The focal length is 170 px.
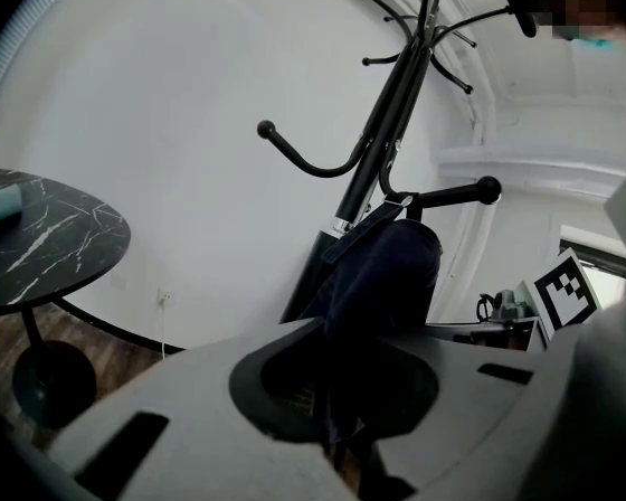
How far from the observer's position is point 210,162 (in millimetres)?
603

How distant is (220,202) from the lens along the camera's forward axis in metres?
0.674

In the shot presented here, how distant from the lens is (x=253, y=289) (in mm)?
854

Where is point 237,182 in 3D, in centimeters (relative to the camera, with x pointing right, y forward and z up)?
(-33.3, 67.3, 28.9)

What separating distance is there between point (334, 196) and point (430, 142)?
1121mm

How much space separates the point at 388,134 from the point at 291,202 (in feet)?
2.184

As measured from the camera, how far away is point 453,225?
1.155 m

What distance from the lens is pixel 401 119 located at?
0.155m

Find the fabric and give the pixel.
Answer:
(379, 275)

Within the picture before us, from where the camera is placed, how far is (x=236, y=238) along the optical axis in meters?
0.747

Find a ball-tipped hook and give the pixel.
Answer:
[484,189]

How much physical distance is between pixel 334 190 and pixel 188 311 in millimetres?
995

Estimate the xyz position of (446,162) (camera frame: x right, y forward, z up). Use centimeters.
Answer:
(119.9, 113.2, 78.0)

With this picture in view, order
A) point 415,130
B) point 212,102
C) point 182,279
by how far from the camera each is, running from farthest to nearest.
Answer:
point 415,130 → point 182,279 → point 212,102

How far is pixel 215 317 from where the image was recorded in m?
0.822

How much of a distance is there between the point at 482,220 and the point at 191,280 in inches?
78.58

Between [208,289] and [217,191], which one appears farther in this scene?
[208,289]

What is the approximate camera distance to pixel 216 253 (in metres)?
0.732

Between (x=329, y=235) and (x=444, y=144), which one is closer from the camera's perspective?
(x=329, y=235)
